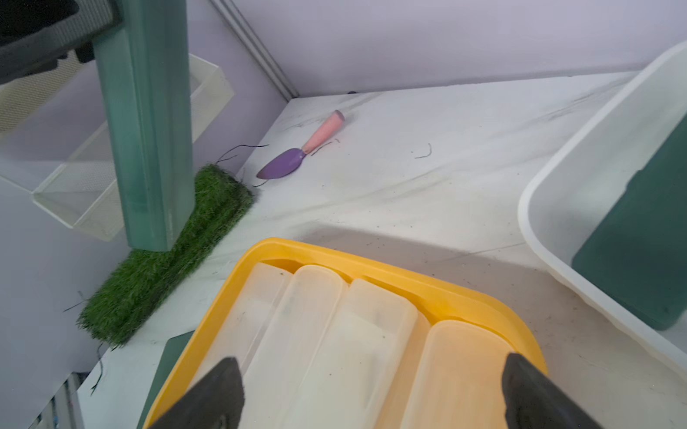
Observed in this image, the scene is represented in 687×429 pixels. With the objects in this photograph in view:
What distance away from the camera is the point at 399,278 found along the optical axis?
26.2cm

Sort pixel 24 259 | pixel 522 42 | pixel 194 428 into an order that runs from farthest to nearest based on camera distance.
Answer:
pixel 24 259
pixel 522 42
pixel 194 428

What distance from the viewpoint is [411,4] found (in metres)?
0.433

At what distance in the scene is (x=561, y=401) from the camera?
6.9cm

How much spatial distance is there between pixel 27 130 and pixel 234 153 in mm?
329

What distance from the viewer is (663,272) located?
19.2 centimetres

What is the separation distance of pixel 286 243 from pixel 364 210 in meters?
0.123

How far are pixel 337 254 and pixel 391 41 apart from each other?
38.8 cm

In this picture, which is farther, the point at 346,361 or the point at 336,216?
the point at 336,216

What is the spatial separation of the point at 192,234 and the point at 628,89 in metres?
0.644

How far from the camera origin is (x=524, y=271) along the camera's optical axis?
0.270 metres

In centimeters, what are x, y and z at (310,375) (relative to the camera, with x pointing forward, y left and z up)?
(27.3, 2.8, -13.6)

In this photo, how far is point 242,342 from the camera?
34.0 cm

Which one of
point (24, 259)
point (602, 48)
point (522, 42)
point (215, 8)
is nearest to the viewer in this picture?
point (602, 48)

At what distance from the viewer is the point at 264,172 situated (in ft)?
2.004

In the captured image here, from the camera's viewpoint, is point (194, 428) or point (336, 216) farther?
point (336, 216)

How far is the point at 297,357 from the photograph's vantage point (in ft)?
0.969

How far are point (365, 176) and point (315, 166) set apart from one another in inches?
4.96

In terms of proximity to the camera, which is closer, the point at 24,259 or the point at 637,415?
the point at 637,415

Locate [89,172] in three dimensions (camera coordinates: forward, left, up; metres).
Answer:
(0.549, 0.442, 0.069)

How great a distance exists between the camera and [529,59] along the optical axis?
0.393 m

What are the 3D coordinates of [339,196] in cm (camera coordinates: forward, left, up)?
(47.1, 0.5, 2.8)

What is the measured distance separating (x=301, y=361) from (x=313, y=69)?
60.1 cm
